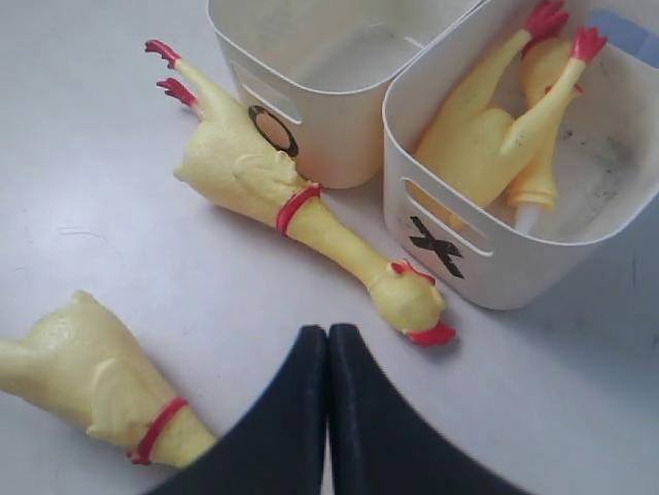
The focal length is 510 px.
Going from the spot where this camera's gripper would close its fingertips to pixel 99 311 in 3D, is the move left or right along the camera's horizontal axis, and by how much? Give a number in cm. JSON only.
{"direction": "left", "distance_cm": 16.3}

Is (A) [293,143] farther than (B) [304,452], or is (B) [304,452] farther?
(A) [293,143]

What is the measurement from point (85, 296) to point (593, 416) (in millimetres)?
382

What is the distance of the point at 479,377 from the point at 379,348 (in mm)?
80

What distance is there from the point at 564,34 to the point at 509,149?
0.393 ft

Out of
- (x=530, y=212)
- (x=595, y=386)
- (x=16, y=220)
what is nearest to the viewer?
(x=595, y=386)

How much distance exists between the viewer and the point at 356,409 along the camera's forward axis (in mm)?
81

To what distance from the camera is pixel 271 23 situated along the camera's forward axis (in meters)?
0.483

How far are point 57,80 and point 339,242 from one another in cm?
39.5

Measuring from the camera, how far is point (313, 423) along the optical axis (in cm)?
7.7

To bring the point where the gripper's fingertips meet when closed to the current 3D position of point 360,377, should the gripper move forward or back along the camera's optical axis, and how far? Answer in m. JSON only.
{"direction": "back", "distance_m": 0.030}

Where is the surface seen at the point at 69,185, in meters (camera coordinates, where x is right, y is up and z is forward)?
(-0.254, 0.040, 0.504)

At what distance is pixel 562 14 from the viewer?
420 mm

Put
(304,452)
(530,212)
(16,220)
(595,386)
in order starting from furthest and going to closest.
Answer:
1. (16,220)
2. (530,212)
3. (595,386)
4. (304,452)

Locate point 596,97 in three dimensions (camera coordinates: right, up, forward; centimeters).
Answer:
(24.9, 11.9, 47.3)

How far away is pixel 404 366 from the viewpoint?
1.322 feet

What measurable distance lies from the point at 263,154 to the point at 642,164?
0.333 metres

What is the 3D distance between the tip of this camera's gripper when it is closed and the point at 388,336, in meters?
0.305

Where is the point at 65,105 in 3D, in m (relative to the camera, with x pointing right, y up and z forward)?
(-0.285, 0.130, 0.556)

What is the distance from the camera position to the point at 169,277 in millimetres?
450

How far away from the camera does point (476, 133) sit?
41.9 centimetres

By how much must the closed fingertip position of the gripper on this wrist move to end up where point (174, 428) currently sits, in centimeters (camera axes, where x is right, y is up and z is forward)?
(-10.3, -10.1, 22.0)

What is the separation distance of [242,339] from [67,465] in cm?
15.3

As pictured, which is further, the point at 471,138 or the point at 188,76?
the point at 188,76

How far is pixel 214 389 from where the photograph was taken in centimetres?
40.1

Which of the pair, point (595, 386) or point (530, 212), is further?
point (530, 212)

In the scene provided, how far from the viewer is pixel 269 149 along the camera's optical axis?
16.37 inches
